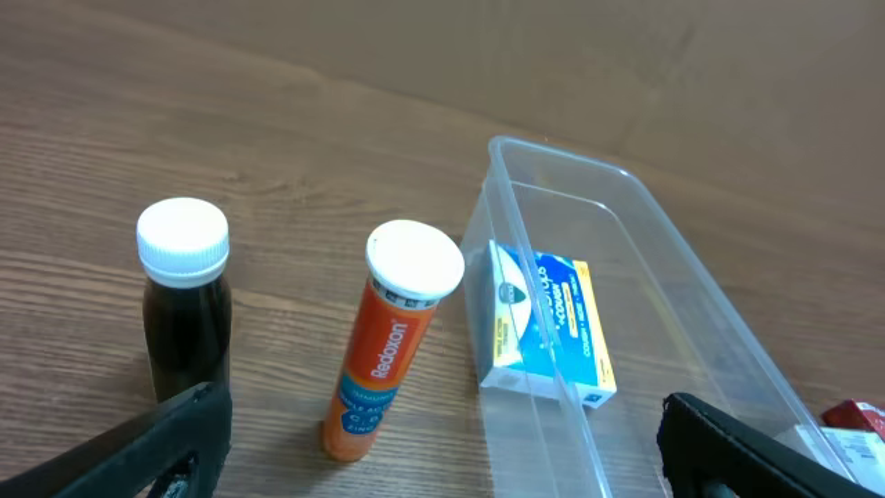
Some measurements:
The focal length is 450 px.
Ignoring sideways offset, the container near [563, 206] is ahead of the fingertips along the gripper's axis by 27.5cm.
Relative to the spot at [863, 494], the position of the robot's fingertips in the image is higher.
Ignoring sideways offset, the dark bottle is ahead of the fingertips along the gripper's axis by 7.5cm.
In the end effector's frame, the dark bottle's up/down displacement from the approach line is 1.1cm up.
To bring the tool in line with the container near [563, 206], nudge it right.
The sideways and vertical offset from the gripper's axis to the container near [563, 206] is 9.7cm to the right and 5.7cm down.
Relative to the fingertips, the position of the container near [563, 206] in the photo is higher.
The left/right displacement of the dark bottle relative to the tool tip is 9.2cm to the left.
